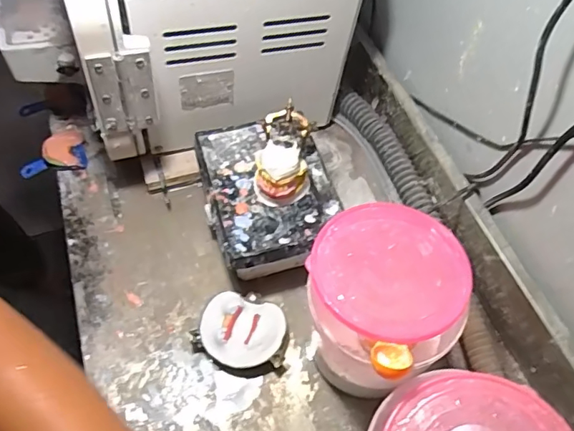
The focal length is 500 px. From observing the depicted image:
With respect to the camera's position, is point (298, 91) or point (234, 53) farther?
point (298, 91)

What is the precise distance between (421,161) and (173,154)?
0.364m

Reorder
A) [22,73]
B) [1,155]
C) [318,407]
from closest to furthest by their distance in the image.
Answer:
[318,407] < [22,73] < [1,155]

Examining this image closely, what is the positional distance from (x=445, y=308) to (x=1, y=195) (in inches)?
65.64

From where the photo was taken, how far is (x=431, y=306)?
47.3cm

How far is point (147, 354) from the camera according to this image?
0.606m

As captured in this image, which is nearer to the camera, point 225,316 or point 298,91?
point 225,316

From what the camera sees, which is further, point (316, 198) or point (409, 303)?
point (316, 198)

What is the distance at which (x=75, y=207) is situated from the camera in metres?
0.704

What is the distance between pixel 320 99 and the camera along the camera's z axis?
738mm

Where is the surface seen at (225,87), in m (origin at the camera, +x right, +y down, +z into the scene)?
(-0.082, -0.169, 0.656)

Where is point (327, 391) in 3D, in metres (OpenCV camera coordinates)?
(0.048, 0.210, 0.592)

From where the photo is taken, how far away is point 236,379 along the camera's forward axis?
597 millimetres

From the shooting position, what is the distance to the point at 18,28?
0.648 meters

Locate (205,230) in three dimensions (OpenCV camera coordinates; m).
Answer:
(-0.114, 0.021, 0.698)

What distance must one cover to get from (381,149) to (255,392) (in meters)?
0.380

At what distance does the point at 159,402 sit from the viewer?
0.579 metres

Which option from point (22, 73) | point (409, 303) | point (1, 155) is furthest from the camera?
point (1, 155)

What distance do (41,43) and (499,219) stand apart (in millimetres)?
623

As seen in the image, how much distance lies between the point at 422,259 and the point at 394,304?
0.061 m

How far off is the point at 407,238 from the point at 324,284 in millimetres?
104

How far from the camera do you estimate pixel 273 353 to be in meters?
0.586

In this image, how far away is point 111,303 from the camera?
633mm
